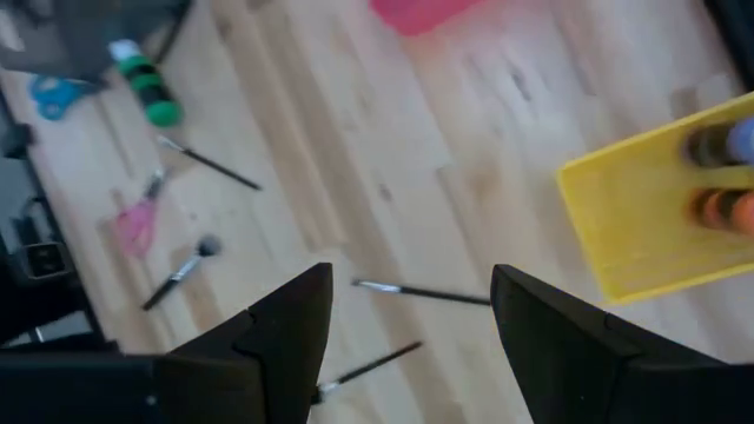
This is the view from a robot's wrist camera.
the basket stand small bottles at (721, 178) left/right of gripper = right
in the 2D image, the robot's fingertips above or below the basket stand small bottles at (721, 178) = below
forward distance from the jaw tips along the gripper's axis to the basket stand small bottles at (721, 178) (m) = 0.20
